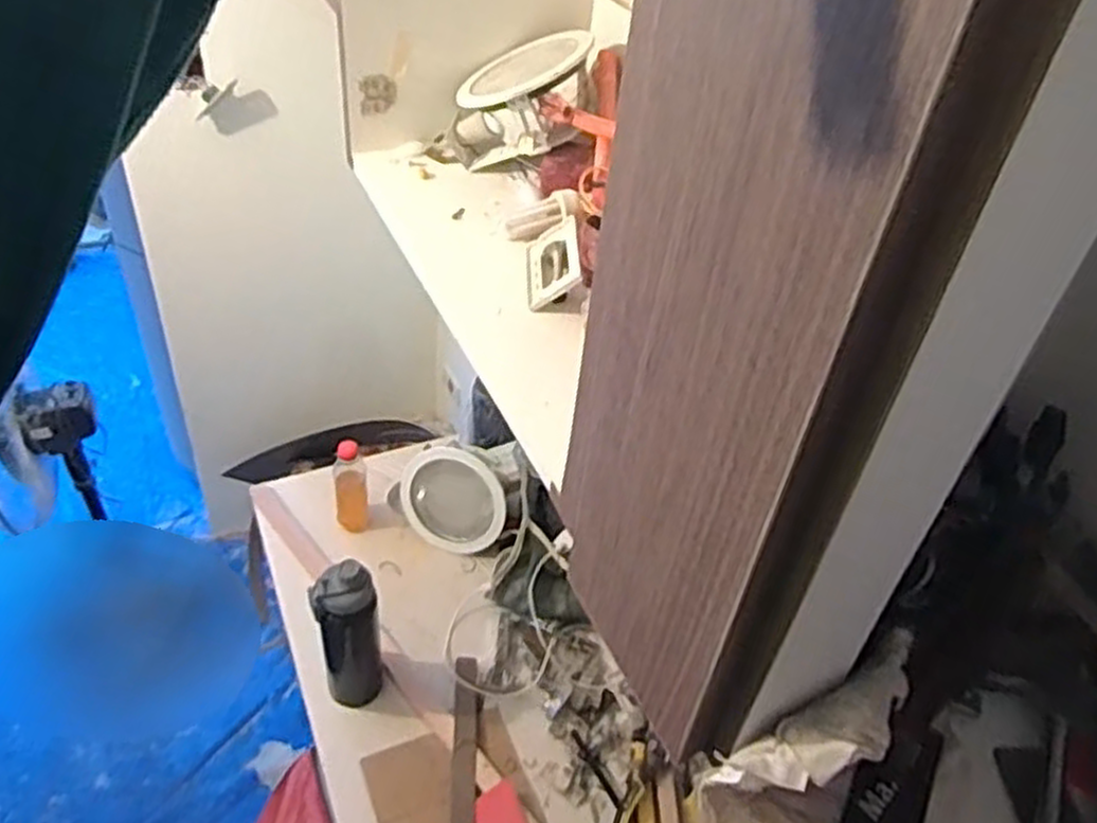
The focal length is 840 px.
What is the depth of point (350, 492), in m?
1.375
